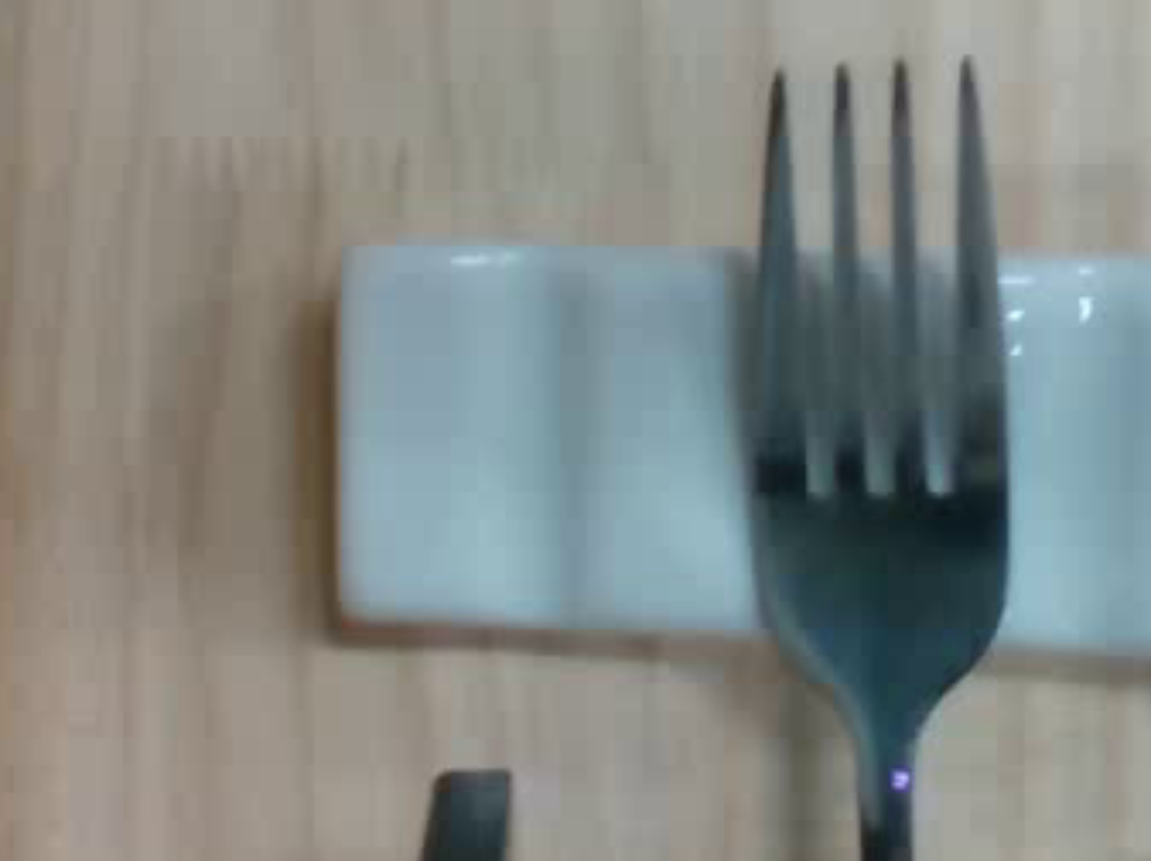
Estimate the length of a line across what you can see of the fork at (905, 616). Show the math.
True span ≈ 2.6 cm
Endpoints: (767, 621), (1002, 613)
Span in pixels = √((1002 - 767)² + (621 - 613)²) = 235 px
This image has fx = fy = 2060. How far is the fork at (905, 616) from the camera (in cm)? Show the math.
Depth = focal length · true span / span in pixels = 2060 · 2.6 / 235 = 22.8 cm
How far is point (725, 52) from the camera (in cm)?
25.0
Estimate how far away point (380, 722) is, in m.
0.255
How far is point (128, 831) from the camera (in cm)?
25.9
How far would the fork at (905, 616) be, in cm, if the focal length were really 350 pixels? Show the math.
Depth = focal length · true span / span in pixels = 350 · 2.6 / 235 = 3.9 cm
